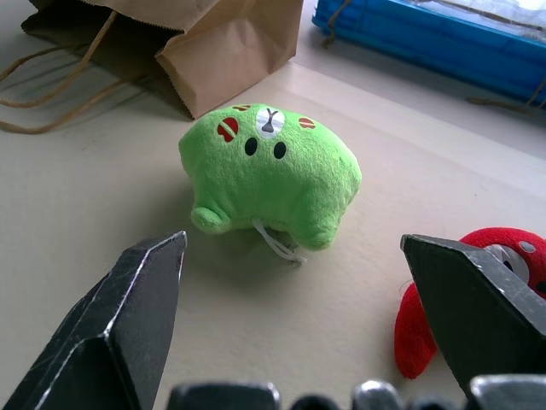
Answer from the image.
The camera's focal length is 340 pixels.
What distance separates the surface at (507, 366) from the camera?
Approximately 2.5 inches.

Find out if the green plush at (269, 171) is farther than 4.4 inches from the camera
Yes.

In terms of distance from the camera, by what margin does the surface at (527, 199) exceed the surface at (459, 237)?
Approximately 1.5 inches.

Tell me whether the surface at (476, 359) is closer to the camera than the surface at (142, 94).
Yes.

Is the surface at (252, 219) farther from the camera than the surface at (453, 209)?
No.

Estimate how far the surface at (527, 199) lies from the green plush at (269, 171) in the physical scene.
Approximately 7.9 inches.

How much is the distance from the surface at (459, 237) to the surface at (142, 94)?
Approximately 10.1 inches.

